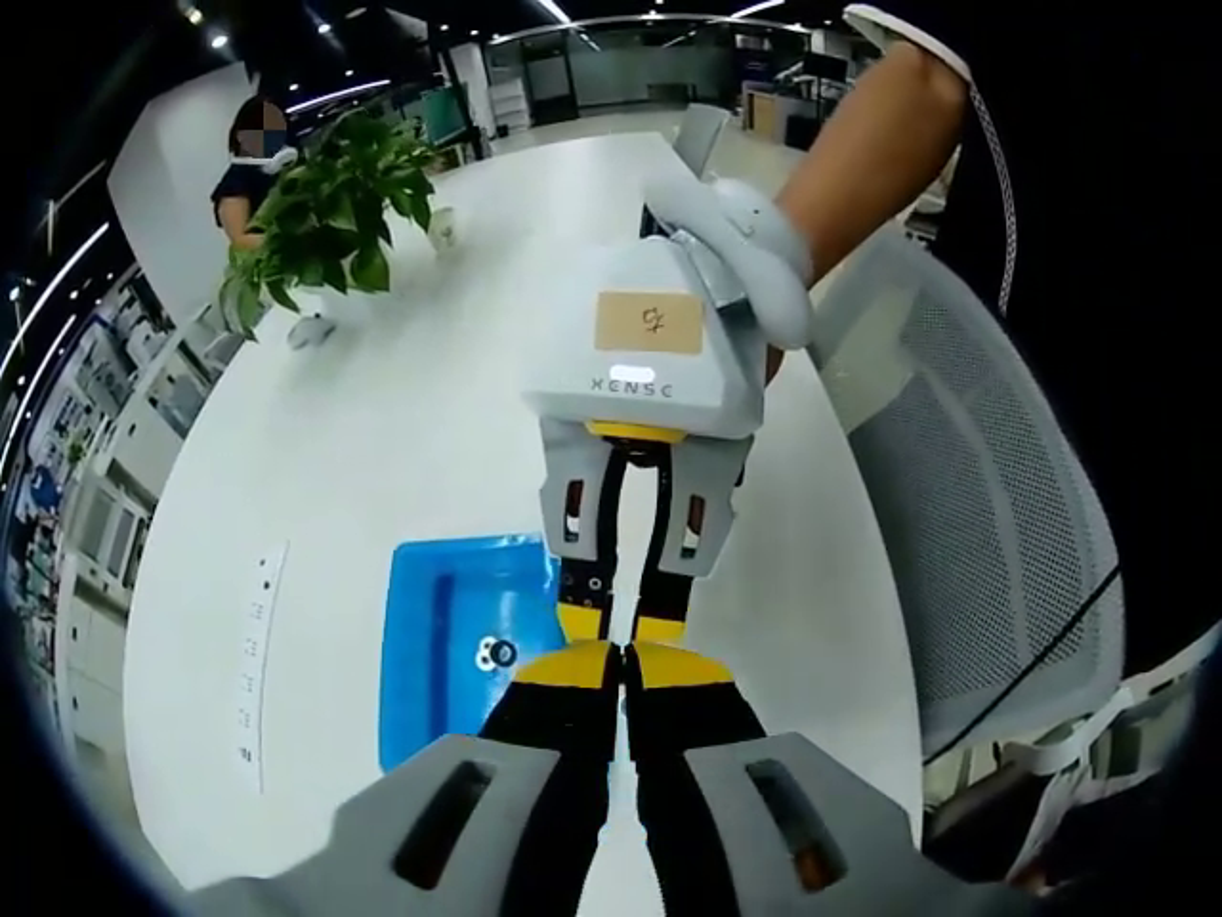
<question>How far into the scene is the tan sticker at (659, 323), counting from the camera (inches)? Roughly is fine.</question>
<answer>approx. 4 inches</answer>
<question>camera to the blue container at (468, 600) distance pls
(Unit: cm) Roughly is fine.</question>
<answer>approx. 28 centimetres</answer>
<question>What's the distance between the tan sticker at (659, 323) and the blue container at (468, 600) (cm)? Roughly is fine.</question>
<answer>approx. 26 centimetres</answer>
